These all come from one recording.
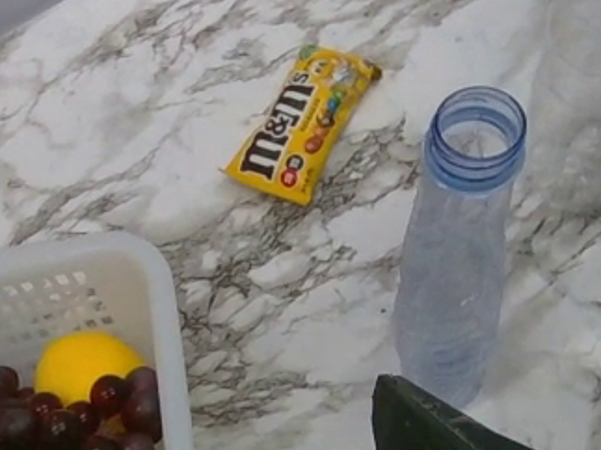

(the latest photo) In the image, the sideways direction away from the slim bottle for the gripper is left.
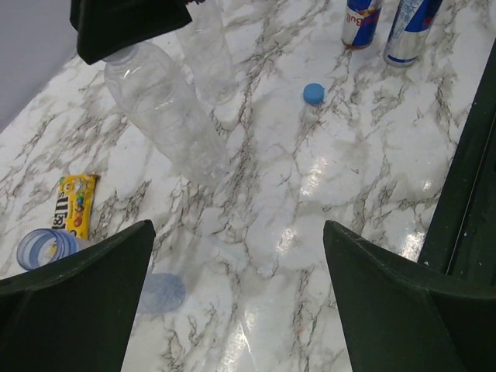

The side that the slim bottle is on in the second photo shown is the left.
